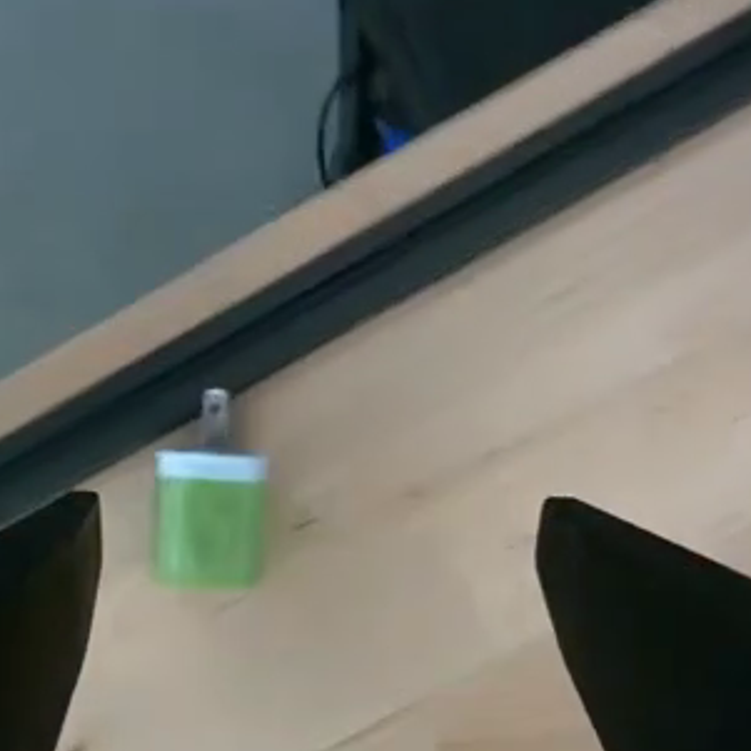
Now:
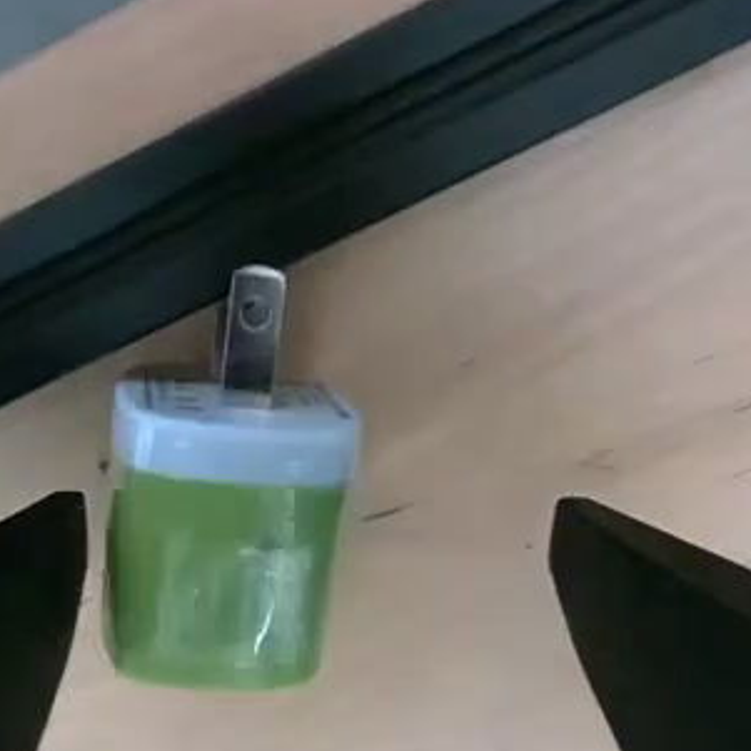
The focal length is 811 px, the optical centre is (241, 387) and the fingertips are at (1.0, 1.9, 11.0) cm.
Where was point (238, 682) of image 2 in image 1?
[214, 584]
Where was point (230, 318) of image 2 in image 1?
[204, 415]
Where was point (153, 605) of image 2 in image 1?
[177, 549]
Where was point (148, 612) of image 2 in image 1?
[175, 554]
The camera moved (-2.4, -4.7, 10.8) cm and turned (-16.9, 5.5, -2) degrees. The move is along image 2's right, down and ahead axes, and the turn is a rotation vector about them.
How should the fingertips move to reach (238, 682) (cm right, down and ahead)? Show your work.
Same point in image 1: (214, 584)
Lens distortion: small
Without the rotation = (214, 584) rotated by (16.9, -5.5, 2) degrees = (134, 339)
Disparity in y = 339 - 682 = -343 px
Pixels from centre = 339 - 387 = -48 px
Depth = (focal length · move down - pixels from centre · move ahead) / disparity = (811 · (-4.7) - (-48) · 10.8) / (-343) = (-3811.7 - (-518.4)) / (-343) = -3293.3 / (-343) = 9.6 cm
Right of the camera = (x - centre x) · depth / focal length = (238 - 241) · 9.6 / 811 = 0.0 cm
Down from the camera = (y - centre y) · depth / focal length = (682 - 387) · 9.6 / 811 = 3.5 cm
Offset = (right, down, depth) - fingertips = (0.0, 3.5, 9.6) - (1.0, 1.9, 11.0) = (-1.0, 1.6, -1.4) cm
Between the fingers? maybe
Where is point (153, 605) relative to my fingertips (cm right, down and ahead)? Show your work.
Same point in image 1: (177, 549)
Lens distortion: small
Without the rotation = (177, 549) rotated by (16.9, -5.5, 2) degrees = (97, 304)
Disparity in y = 304 - 605 = -301 px
Pixels from centre = 304 - 387 = -83 px
Depth = (focal length · move down - pixels from centre · move ahead) / disparity = (811 · (-4.7) - (-83) · 10.8) / (-301) = (-3811.7 - (-896.4)) / (-301) = -2915.3 / (-301) = 9.7 cm
Right of the camera = (x - centre x) · depth / focal length = (153 - 241) · 9.7 / 811 = -1.1 cm
Down from the camera = (y - centre y) · depth / focal length = (605 - 387) · 9.7 / 811 = 2.6 cm
Offset = (right, down, depth) - fingertips = (-1.1, 2.6, 9.7) - (1.0, 1.9, 11.0) = (-2.1, 0.7, -1.3) cm
Between the fingers? maybe
